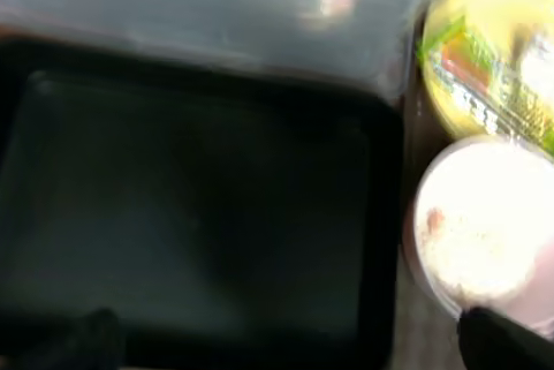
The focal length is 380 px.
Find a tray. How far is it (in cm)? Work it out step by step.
Position in the image: (182, 204)
Opposite edges: (146, 365), (174, 67)
Span in the image = √((174 - 146)² + (365 - 67)²) = 299 px
True span ≈ 19.2 cm
Distance from the camera = focal length · true span / span in the image = 380 · 19.2 / 299 = 24.4 cm
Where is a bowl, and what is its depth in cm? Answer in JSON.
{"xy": [505, 235], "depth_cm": 27.4}
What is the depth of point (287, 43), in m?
0.29
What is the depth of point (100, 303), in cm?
23.5
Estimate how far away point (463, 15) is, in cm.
30.4
